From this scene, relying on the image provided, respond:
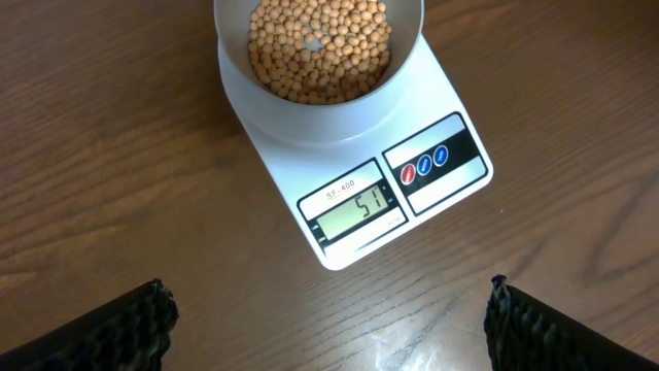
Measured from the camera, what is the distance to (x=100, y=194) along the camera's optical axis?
26.2cm

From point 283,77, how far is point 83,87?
0.576 ft

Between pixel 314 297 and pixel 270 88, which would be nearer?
pixel 270 88

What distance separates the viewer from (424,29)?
0.277 m

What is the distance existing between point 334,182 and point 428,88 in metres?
0.101

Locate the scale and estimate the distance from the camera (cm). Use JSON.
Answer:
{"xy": [432, 103], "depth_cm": 25.2}

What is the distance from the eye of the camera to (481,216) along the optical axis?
27.1cm

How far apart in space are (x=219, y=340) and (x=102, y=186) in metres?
0.153

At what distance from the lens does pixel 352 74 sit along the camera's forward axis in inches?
8.54

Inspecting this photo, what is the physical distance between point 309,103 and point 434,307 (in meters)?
0.185

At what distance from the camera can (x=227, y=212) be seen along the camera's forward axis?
10.41 inches

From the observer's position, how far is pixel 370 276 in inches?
10.45

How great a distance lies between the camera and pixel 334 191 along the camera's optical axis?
247 millimetres

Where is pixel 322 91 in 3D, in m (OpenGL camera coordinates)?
(-0.006, 0.062, -0.218)

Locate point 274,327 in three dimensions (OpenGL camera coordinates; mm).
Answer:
(-45, -110, -261)

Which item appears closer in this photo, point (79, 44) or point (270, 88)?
point (270, 88)

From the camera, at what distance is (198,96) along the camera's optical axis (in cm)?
26.8

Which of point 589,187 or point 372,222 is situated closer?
point 372,222
